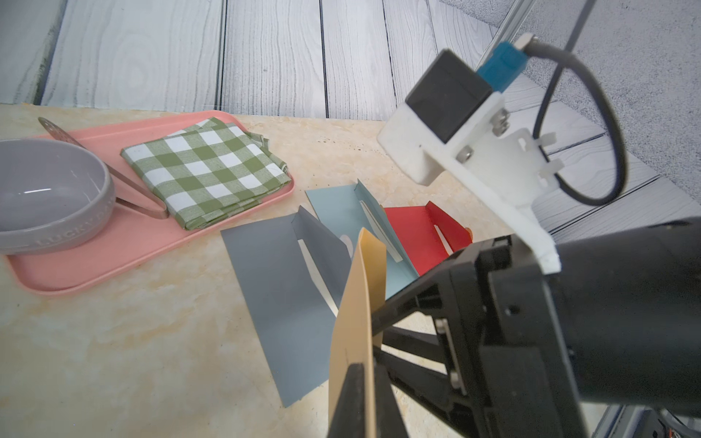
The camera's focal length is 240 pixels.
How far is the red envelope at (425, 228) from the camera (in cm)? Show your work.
Real size: about 10.9 cm
Edges: (400, 243), (450, 215)
Size in pixels = sqrt((450 - 400)^2 + (243 - 215)^2) = 57 px
Distance from the camera = focal length * real size / size in pixels = 240 * 10.9 / 57 = 45.9 cm
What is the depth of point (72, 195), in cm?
25.7
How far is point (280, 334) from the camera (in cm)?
27.7
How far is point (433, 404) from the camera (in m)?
0.120
